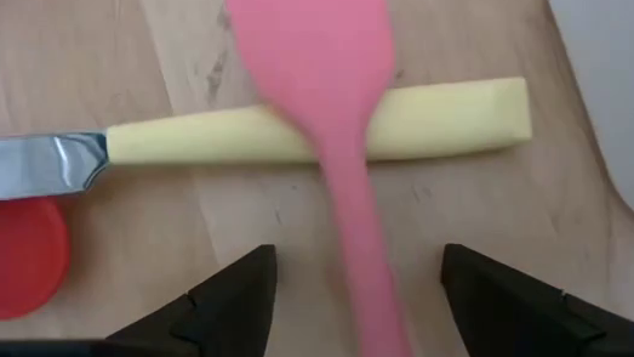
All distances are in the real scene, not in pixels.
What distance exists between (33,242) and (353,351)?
3.42 inches

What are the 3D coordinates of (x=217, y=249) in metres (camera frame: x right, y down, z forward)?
(-0.027, 0.019, 0.105)

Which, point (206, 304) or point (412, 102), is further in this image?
point (412, 102)

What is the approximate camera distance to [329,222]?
10.7cm

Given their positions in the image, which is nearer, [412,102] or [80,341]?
[80,341]

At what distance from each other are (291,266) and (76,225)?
59 millimetres

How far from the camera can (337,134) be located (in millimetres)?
93

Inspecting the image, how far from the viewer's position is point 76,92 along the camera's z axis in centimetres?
11.0

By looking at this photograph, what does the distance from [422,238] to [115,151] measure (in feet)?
0.26

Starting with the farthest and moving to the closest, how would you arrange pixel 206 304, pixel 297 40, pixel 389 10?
pixel 389 10 → pixel 297 40 → pixel 206 304

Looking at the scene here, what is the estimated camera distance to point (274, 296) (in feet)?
0.33

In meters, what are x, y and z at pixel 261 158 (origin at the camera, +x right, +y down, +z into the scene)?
(-0.014, -0.005, 0.097)

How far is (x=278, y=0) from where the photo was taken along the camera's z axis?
0.308ft

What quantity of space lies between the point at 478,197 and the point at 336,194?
0.141 ft

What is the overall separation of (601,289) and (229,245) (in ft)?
0.34

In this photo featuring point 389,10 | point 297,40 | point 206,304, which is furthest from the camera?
point 389,10

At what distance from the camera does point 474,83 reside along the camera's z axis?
10.0 centimetres

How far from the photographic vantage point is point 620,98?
0.335 ft

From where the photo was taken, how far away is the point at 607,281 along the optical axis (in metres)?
0.11

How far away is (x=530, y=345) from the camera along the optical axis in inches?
2.67

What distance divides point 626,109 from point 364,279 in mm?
82

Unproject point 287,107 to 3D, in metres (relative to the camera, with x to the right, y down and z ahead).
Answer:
(-0.007, -0.016, 0.092)
